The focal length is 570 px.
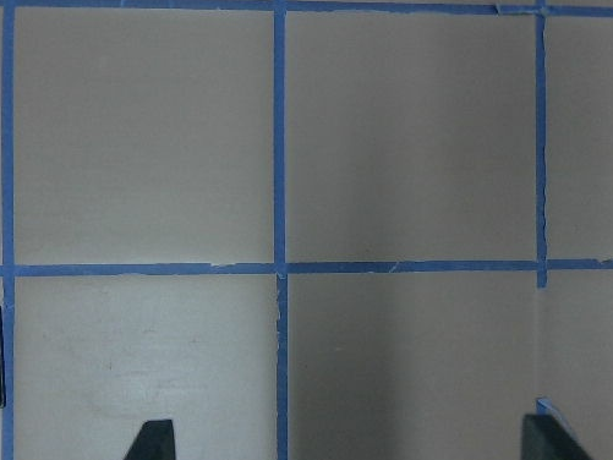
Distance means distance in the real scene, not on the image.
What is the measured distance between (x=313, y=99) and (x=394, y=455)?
331mm

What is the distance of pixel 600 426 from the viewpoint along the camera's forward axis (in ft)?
1.74

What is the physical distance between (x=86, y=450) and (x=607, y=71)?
588mm

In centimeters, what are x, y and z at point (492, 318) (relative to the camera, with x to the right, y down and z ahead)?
(17.1, 8.2, 52.5)

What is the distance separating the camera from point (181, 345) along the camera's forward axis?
50.4 cm

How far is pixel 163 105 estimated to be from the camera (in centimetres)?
50.5

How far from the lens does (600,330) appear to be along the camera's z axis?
532mm

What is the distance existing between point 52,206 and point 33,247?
0.04 metres

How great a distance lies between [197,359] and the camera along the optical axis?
0.51 meters

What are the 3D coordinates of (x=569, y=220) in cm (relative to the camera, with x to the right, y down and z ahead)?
(24.5, -0.9, 53.1)

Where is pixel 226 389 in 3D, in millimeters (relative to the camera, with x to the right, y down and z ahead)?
(-71, 143, 507)

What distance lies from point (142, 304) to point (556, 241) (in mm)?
382

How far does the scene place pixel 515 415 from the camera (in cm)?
52.5

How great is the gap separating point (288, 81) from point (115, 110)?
0.512 ft

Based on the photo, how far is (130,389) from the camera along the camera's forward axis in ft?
1.64

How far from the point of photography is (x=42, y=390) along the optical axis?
1.623 ft

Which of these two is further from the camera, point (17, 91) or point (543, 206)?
point (543, 206)

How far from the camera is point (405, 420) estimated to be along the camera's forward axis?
51.8 cm

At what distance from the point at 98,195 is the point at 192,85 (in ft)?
0.42

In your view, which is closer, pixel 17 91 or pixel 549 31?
pixel 17 91

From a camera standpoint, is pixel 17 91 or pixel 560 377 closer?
pixel 17 91
